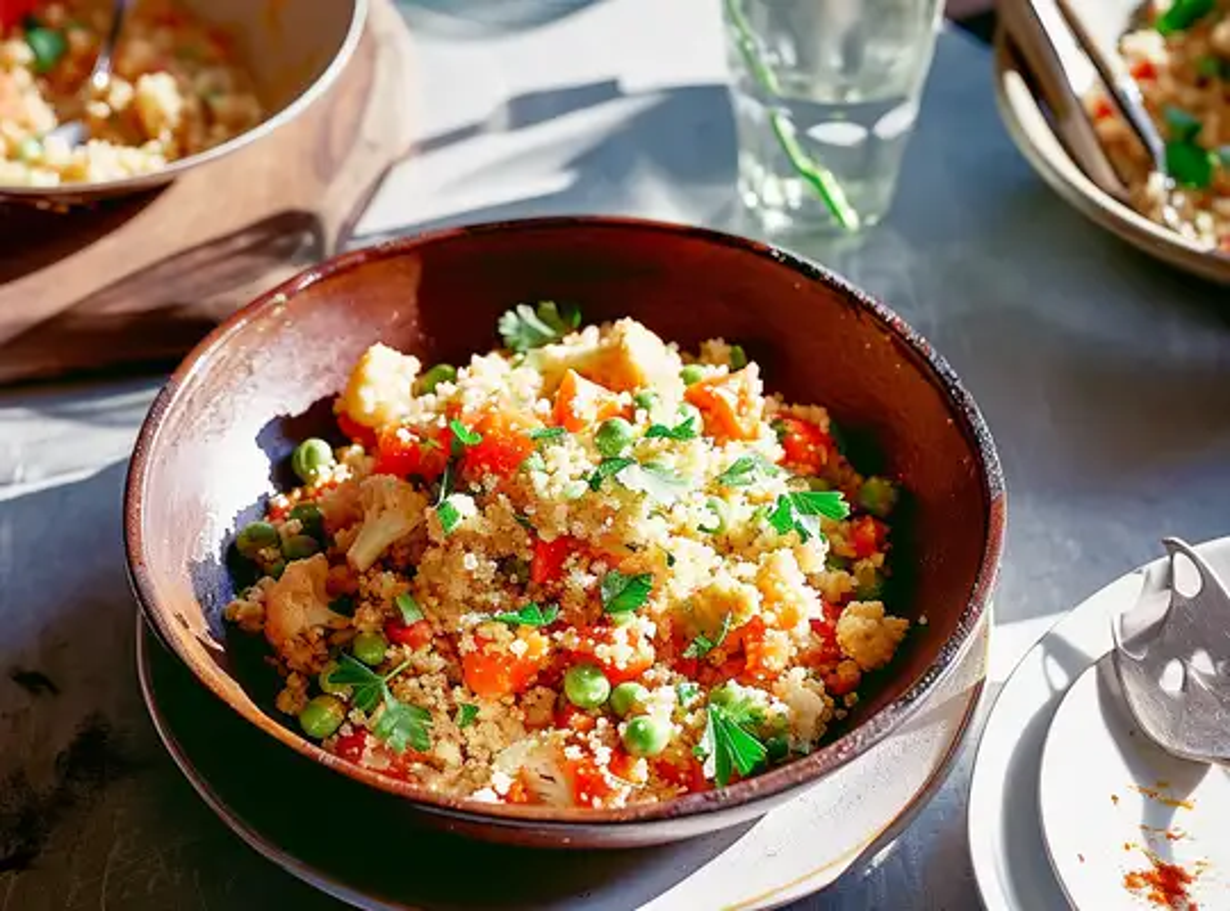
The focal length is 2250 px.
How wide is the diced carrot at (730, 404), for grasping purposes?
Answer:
1.6cm.
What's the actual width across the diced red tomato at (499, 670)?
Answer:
1.6cm.
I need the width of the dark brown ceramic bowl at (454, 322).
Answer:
19.2cm.
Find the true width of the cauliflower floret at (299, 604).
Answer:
1.8cm.
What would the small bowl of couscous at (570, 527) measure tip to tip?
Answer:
18.4cm.
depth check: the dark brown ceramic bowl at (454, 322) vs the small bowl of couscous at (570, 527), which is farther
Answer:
The dark brown ceramic bowl.
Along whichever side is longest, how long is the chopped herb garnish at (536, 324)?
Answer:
1.9cm.
